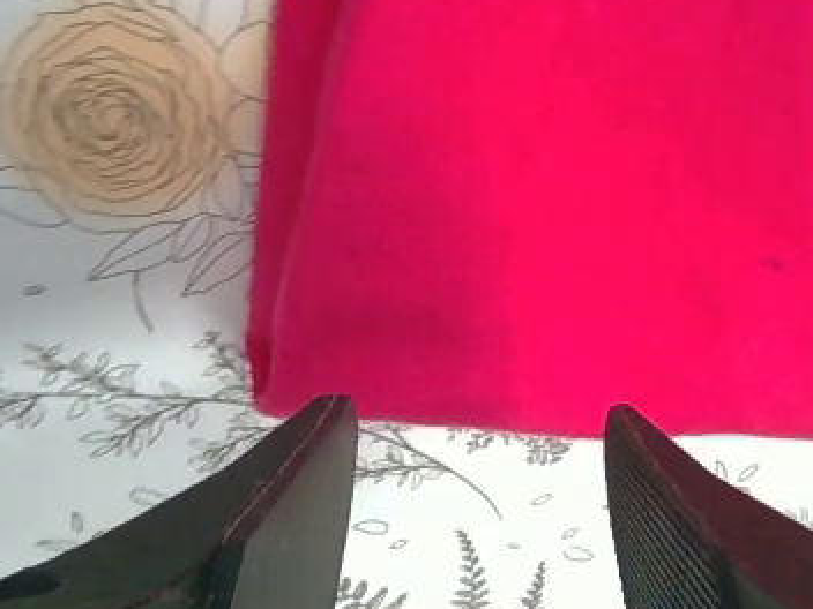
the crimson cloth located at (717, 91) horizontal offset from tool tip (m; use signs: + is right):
+0.049
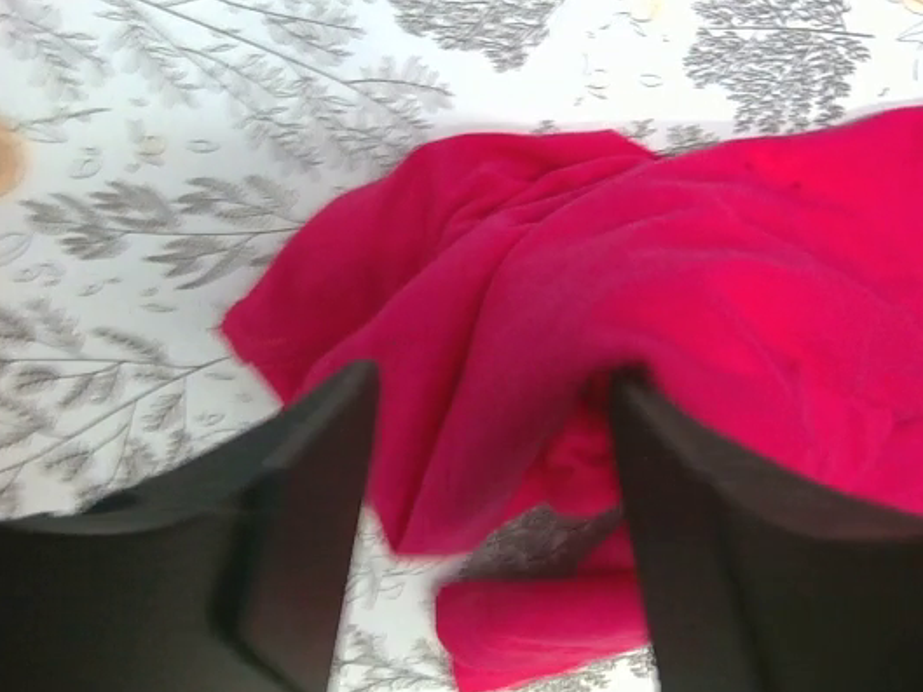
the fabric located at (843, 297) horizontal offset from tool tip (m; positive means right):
+0.105
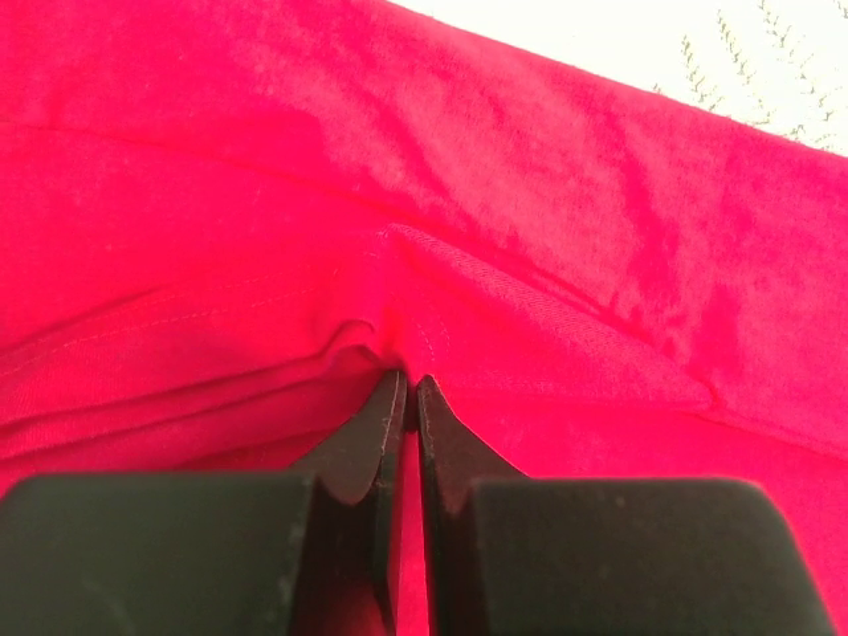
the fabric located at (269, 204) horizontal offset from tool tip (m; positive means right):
-0.040
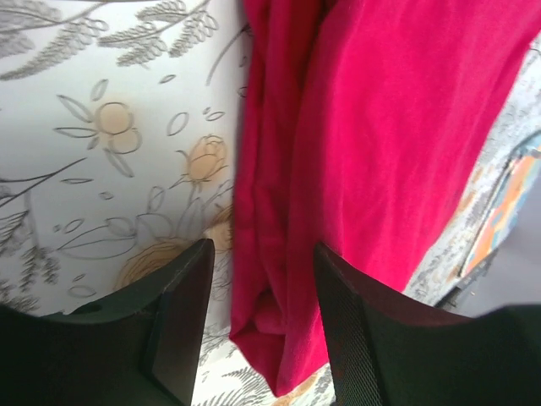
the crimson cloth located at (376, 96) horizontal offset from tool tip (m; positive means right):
+0.047
